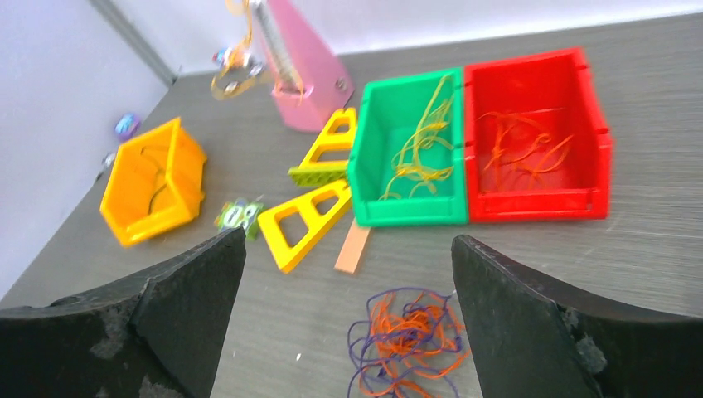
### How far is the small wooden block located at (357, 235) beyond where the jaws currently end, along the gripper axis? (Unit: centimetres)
roughly 15 centimeters

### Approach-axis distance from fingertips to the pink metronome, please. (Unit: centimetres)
roughly 38 centimeters

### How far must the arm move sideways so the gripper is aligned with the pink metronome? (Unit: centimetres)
6 centimeters to the left

